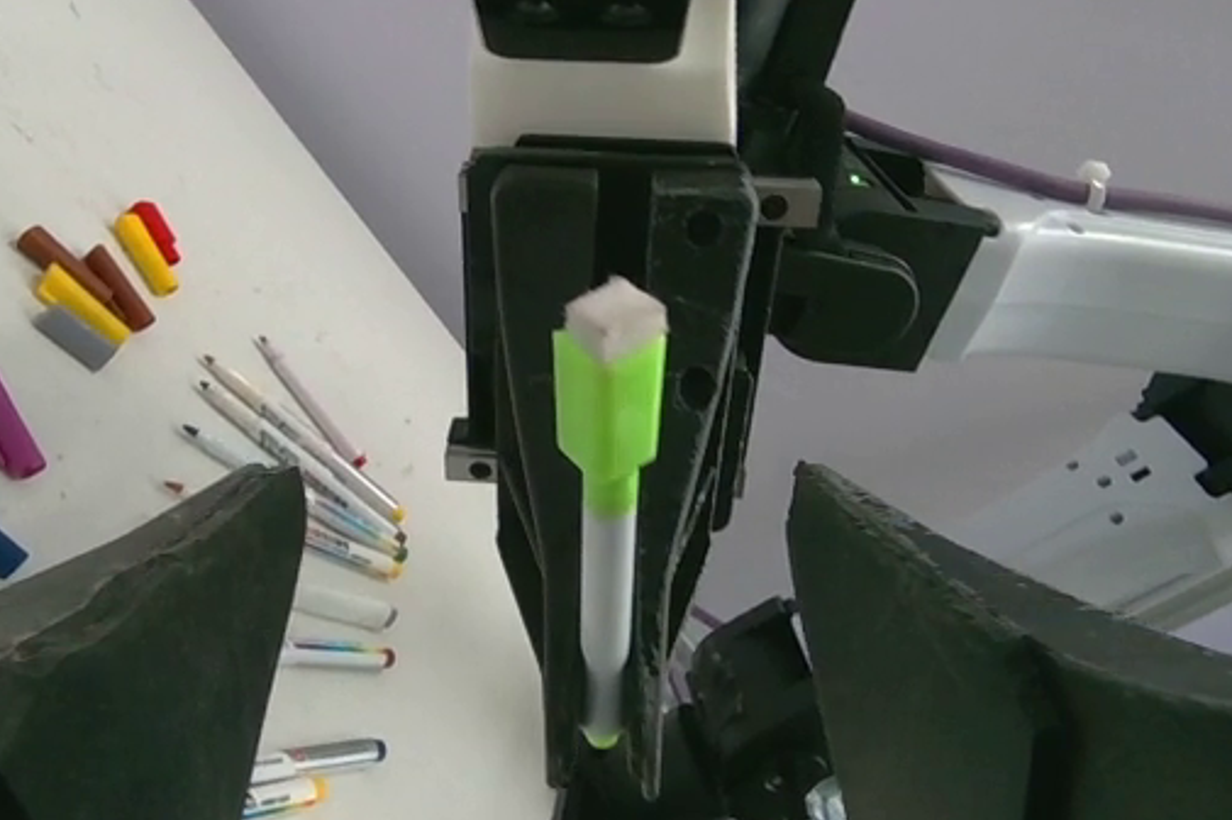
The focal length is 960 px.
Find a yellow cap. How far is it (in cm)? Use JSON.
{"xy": [135, 237], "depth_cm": 45.3}
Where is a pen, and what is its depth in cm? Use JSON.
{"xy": [281, 369], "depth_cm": 50.1}
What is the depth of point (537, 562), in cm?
21.2
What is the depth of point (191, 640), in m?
0.103
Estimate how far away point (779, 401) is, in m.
0.764
